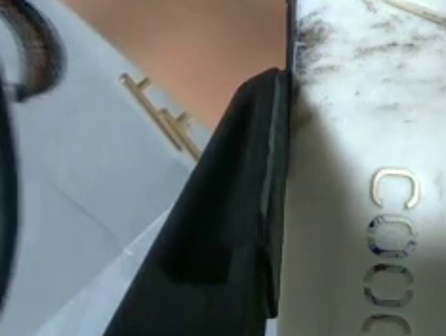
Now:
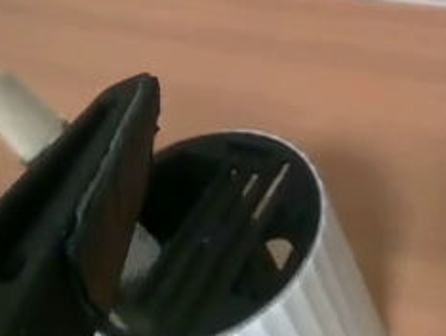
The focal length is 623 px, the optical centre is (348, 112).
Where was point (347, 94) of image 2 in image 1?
out of view
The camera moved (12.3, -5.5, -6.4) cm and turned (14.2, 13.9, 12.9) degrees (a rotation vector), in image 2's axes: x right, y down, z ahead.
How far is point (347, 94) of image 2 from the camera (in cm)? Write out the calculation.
In image 1: out of view, so can't triangulate
Depth ≈ 75.2 cm
